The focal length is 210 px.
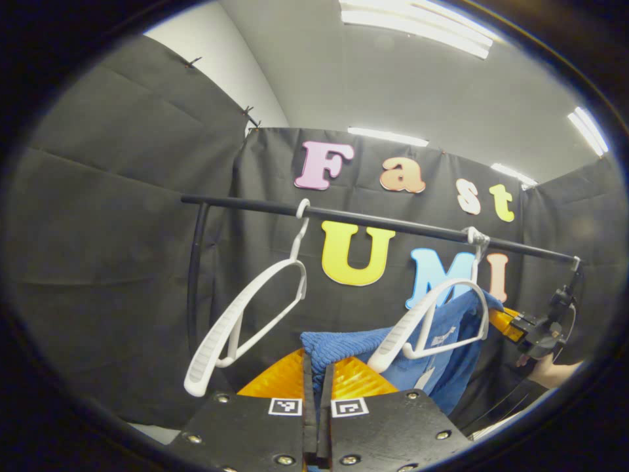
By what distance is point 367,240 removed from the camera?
0.940 m

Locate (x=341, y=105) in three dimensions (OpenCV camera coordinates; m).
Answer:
(0.338, -1.856, 2.125)

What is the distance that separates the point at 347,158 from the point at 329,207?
1.099 ft

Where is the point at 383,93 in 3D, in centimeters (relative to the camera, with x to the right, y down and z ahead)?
(78.2, -181.9, 173.1)

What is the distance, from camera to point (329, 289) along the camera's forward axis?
889 millimetres

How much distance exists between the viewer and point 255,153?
1.061 m

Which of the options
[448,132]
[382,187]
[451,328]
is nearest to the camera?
[451,328]

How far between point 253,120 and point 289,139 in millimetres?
372

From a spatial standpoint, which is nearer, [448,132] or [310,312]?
[310,312]

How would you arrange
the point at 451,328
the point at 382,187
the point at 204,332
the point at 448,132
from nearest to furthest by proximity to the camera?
the point at 451,328, the point at 204,332, the point at 382,187, the point at 448,132

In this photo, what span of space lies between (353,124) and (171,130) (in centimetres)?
253.4

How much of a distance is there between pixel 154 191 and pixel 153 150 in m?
0.192

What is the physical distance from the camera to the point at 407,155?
1.039 m

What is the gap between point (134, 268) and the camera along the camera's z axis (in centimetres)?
53.4

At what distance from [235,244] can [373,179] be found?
0.769 m

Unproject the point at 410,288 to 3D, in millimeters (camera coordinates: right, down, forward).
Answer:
(443, 270, 865)

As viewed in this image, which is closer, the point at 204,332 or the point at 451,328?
the point at 451,328

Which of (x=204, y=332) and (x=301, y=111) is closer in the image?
(x=204, y=332)

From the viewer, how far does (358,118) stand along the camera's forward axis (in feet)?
7.702

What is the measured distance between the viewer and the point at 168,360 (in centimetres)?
57.8

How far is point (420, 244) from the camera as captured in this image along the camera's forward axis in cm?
90.8

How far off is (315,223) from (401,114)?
7.414ft

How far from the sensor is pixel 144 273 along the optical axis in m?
0.573
